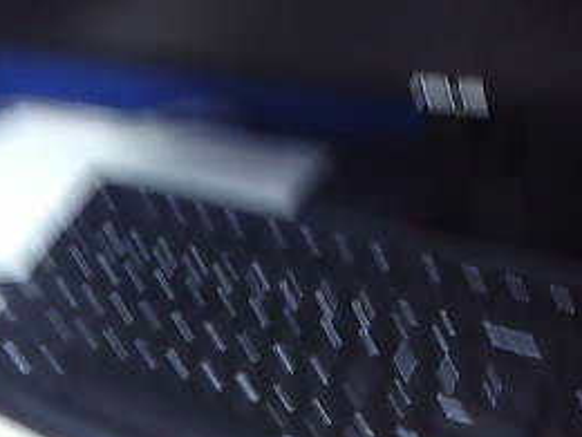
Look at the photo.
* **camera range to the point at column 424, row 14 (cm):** 37.4
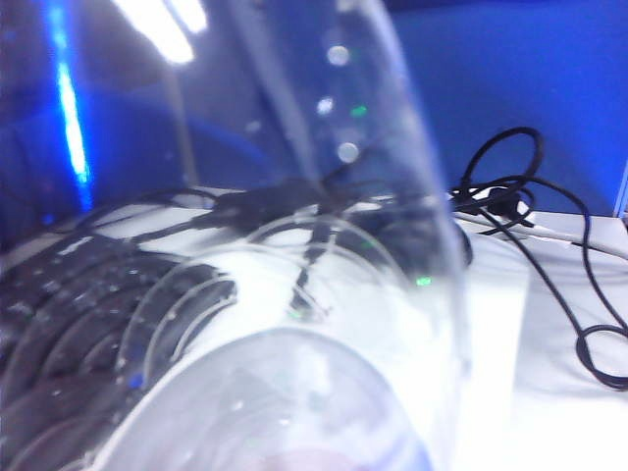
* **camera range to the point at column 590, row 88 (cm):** 41.5
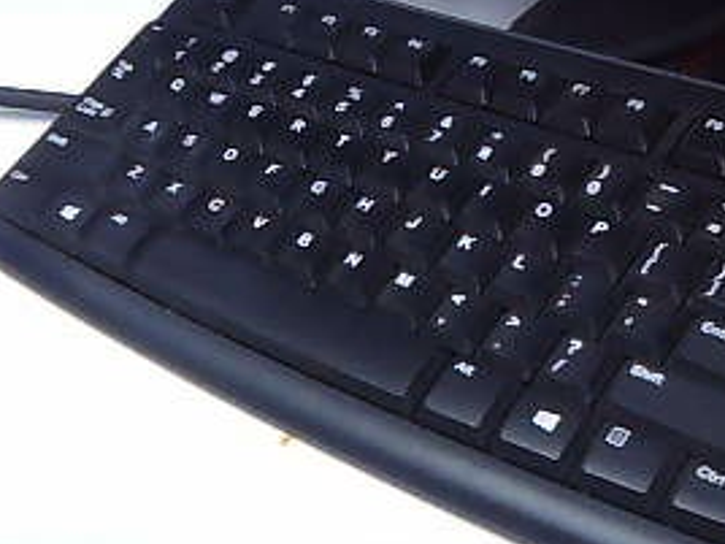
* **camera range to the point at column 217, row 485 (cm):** 34.8
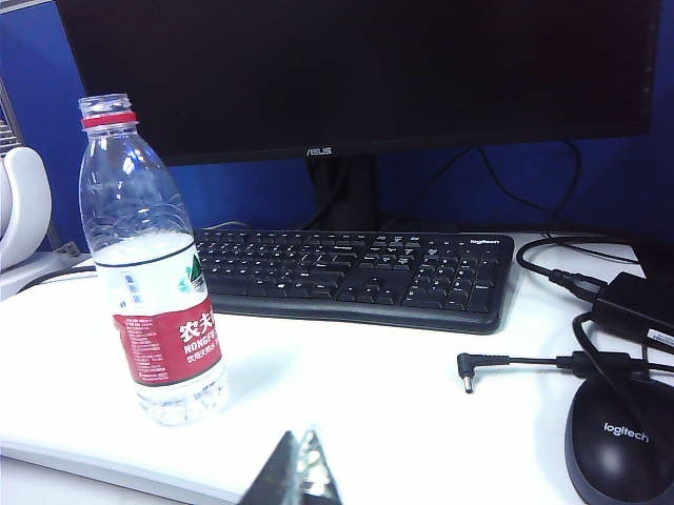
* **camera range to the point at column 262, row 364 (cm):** 40.4
